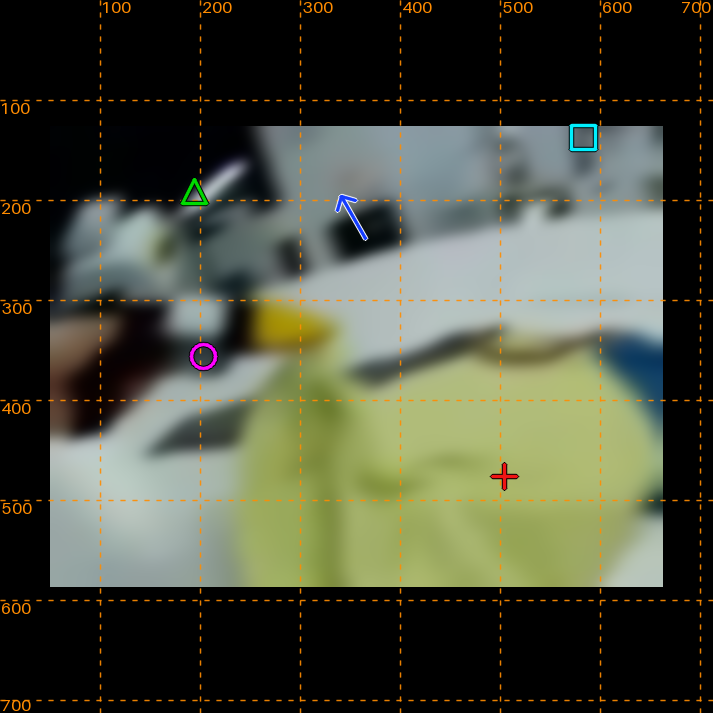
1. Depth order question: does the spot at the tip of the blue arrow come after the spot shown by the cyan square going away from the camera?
Yes
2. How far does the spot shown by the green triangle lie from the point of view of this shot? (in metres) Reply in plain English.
Approximately 5.66 meters.
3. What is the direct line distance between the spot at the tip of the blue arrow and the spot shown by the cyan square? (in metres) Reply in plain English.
Estimated: 1.48 meters.
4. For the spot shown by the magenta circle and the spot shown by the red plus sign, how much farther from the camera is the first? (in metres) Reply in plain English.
By about 0.06 meters.
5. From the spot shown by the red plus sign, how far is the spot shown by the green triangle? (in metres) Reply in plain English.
That's roughly 6.19 meters.
